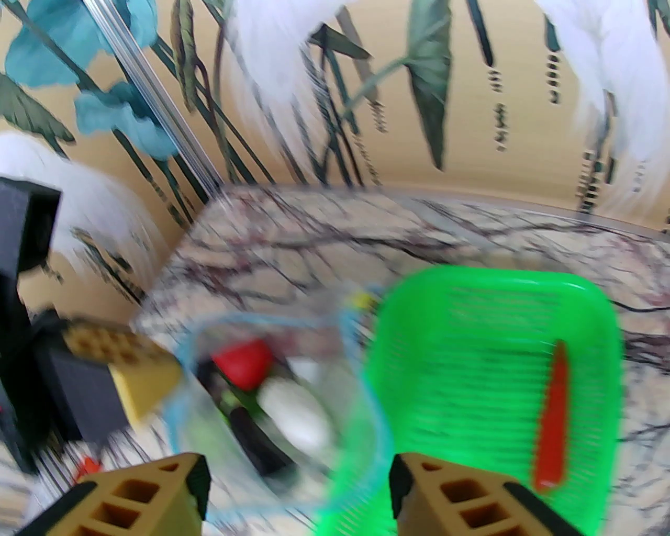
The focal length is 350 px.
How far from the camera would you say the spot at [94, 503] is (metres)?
0.051m
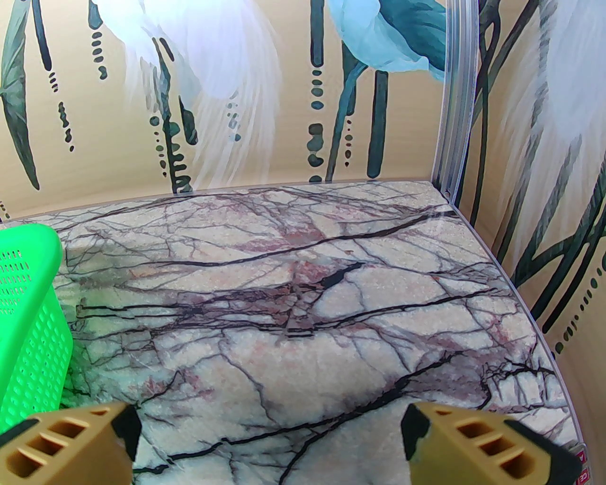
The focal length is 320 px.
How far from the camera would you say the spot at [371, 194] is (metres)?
0.389m
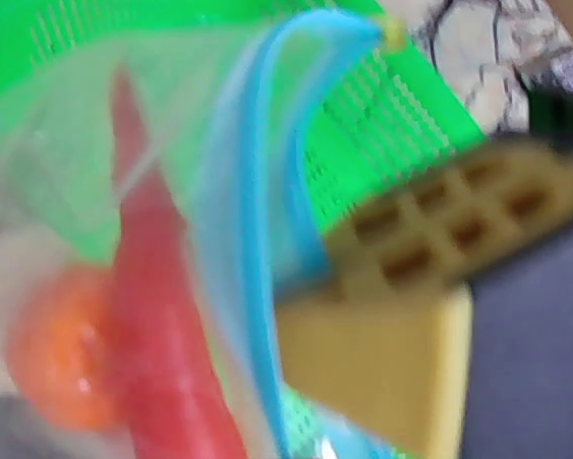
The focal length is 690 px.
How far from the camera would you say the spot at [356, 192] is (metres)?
0.496m
